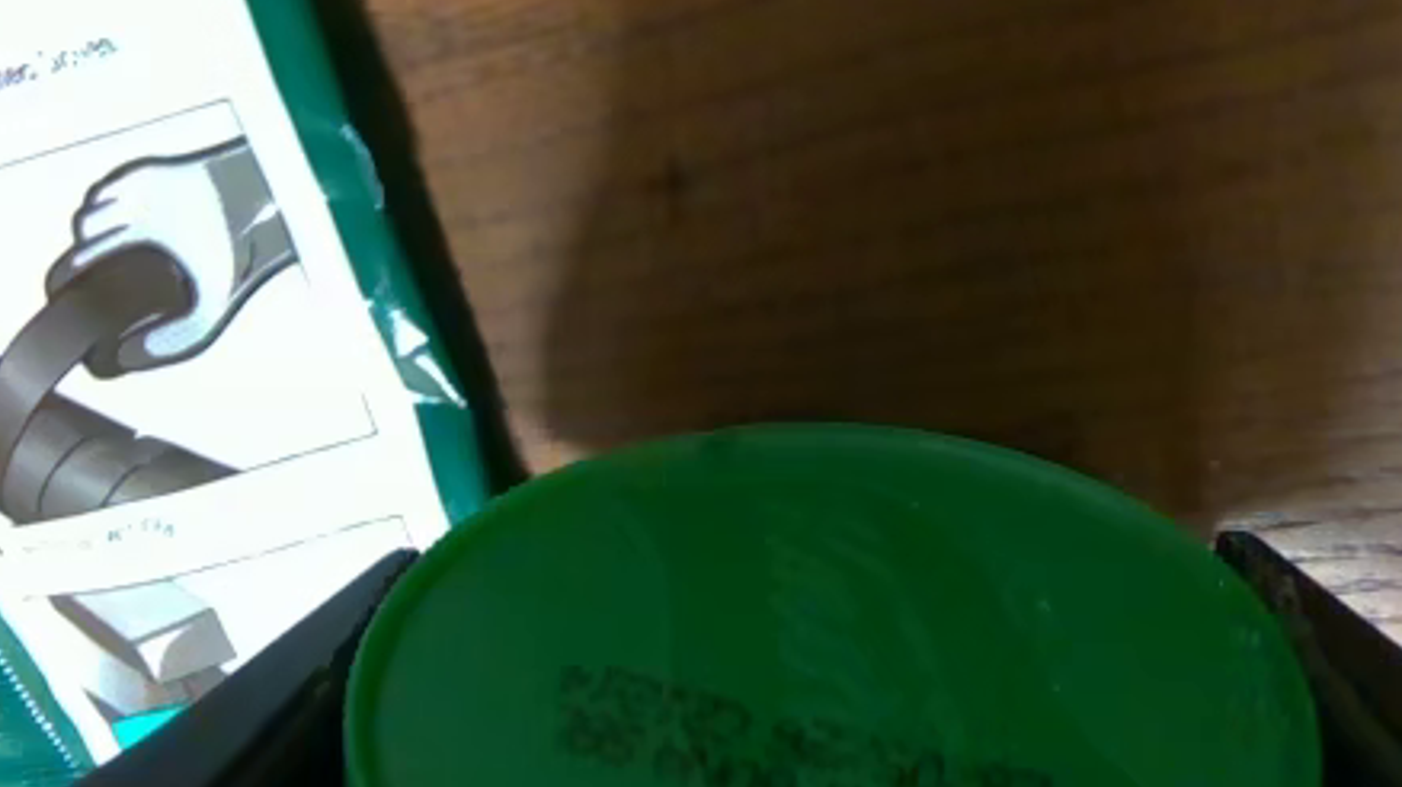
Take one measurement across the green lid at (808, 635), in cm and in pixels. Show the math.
Actual span ≈ 6.3 cm
Endpoints: (366, 635), (1278, 635)
Apparent span = 1278 - 366 = 912 px
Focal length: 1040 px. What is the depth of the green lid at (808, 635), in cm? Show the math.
Distance from the camera = focal length * actual span / apparent span = 1040 * 6.3 / 912 = 7.2 cm
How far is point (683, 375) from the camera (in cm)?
11.2
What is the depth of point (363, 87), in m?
0.112
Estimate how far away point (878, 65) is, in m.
0.099
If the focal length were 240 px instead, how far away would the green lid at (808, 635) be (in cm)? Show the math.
Distance from the camera = focal length * actual span / apparent span = 240 * 6.3 / 912 = 1.7 cm
